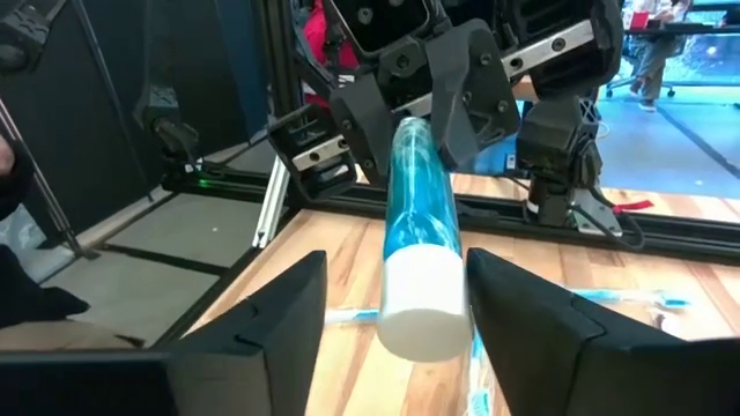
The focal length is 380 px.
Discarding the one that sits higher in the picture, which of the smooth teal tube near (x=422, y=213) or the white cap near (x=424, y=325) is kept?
The white cap.

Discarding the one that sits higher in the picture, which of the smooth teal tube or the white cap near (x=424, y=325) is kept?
The white cap.

